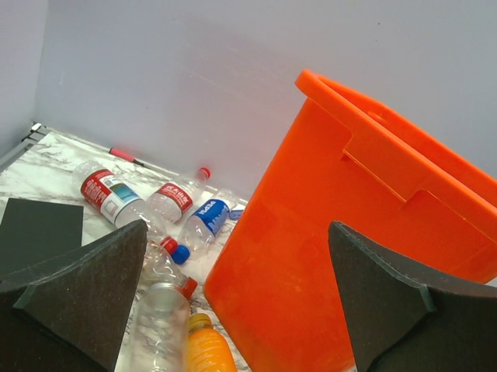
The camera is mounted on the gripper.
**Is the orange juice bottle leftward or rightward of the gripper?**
The orange juice bottle? left.

